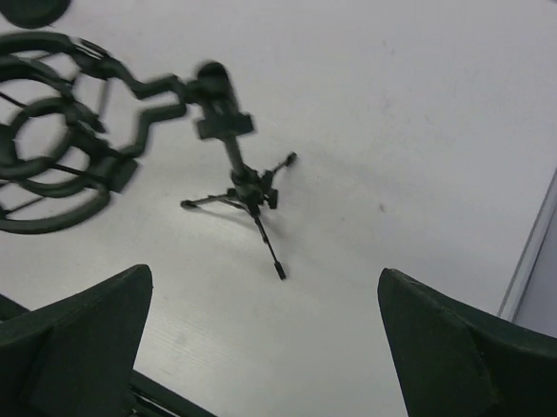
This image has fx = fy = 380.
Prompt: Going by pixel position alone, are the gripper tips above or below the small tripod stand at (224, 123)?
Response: In the picture, the gripper tips are below the small tripod stand at (224, 123).

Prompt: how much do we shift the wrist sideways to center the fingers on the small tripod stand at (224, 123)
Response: Should be 2.0 centimetres to the left.

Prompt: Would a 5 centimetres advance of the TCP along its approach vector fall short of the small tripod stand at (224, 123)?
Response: Yes

